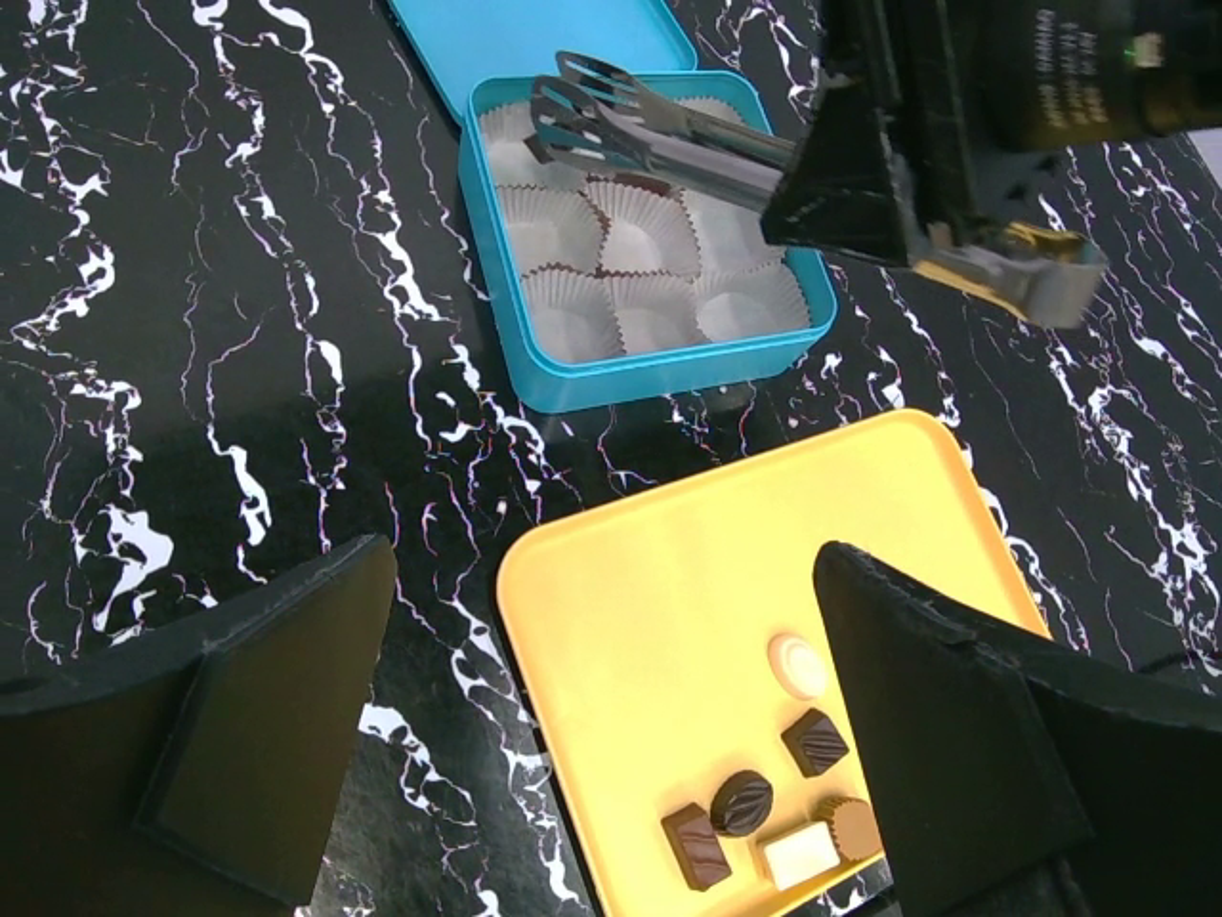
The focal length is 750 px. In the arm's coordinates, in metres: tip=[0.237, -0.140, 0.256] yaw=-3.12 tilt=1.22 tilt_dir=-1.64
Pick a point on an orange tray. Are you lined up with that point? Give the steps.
Orange tray: pixel (646, 602)
Going straight down, the gripper lands at: (485, 664)
Offset right in the image ≈ 0.083 m
Offset up in the image ≈ 0.034 m
Image right, in the arm's axes = (cos(yaw), sin(yaw)) = (cos(-3.12), sin(-3.12)) = (-1.000, -0.022)
Image up, in the arm's axes = (-sin(yaw), cos(yaw)) = (0.022, -1.000)
Move = offset right · image right + offset up · image up = 0.083 · (-1.000, -0.022) + 0.034 · (0.022, -1.000) = (-0.082, -0.036) m
Target = tip + move = (0.237, -0.140) + (-0.082, -0.036) = (0.155, -0.176) m
Distance to move = √((-0.082)² + (-0.036)²) = 0.090 m
Lined up (within 0.02 m)? 0.090 ≥ 0.02, so no
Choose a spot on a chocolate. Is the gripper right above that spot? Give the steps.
Chocolate: pixel (739, 810)
Going straight down, the gripper lands at: (485, 664)
Offset right in the image ≈ 0.128 m
Offset up in the image ≈ -0.069 m
Image right, in the arm's axes = (cos(yaw), sin(yaw)) = (cos(-3.12), sin(-3.12)) = (-1.000, -0.022)
Image up, in the arm's axes = (-sin(yaw), cos(yaw)) = (0.022, -1.000)
Move = offset right · image right + offset up · image up = 0.128 · (-1.000, -0.022) + (-0.069) · (0.022, -1.000) = (-0.130, 0.066) m
Target = tip + move = (0.237, -0.140) + (-0.130, 0.066) = (0.107, -0.074) m
Distance to move = √((-0.130)² + 0.066²) = 0.146 m
Lined up (within 0.02 m)? 0.146 ≥ 0.02, so no
